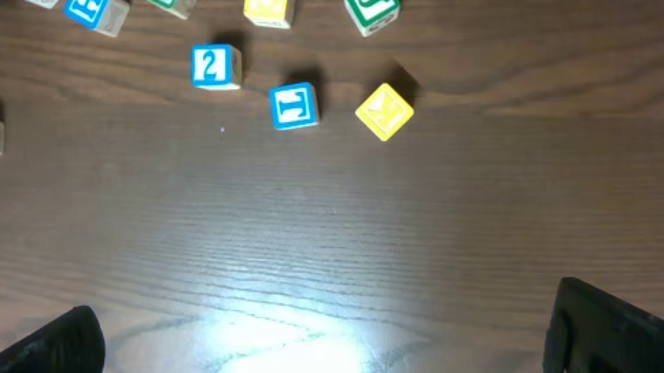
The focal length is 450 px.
Checking point (43, 351) against point (630, 58), the one with less depth is point (43, 351).
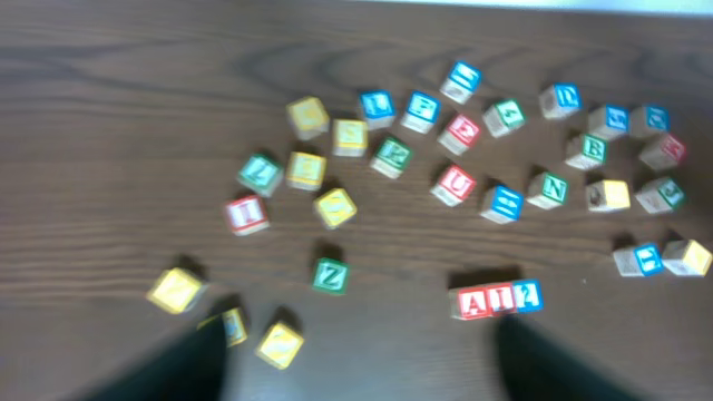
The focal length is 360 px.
Checking point (57, 57) against point (529, 49), the one with less depth is point (57, 57).
